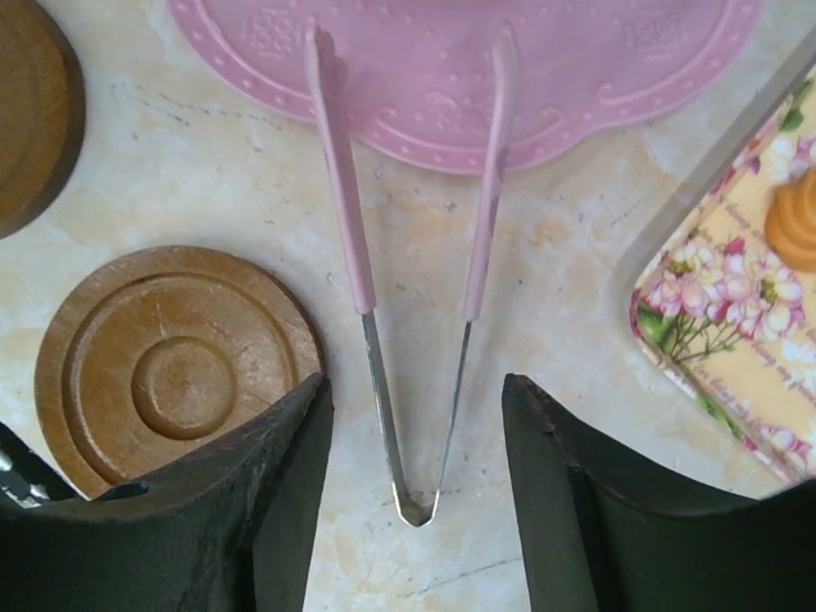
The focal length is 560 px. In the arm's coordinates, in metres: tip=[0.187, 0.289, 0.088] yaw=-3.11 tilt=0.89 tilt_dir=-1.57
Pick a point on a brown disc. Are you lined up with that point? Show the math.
Brown disc: pixel (180, 343)
Spot straight below the gripper: (416, 362)
Offset right in the image ~ -0.092 m
Offset up in the image ~ 0.008 m
Image right, in the arm's axes = (cos(yaw), sin(yaw)) = (cos(-3.11), sin(-3.11)) = (-1.000, -0.032)
Image up, in the arm's axes = (-sin(yaw), cos(yaw)) = (0.032, -1.000)
Move = offset right * image right + offset up * image up = -0.092 * (-1.000, -0.032) + 0.008 * (0.032, -1.000) = (0.092, -0.005) m
Goal = tip + move = (0.187, 0.289) + (0.092, -0.005) = (0.279, 0.284) m
Length of the move = sqrt(0.092**2 + (-0.005)**2) = 0.092 m
Lined up (within 0.02 m)? 0.092 >= 0.02, so no
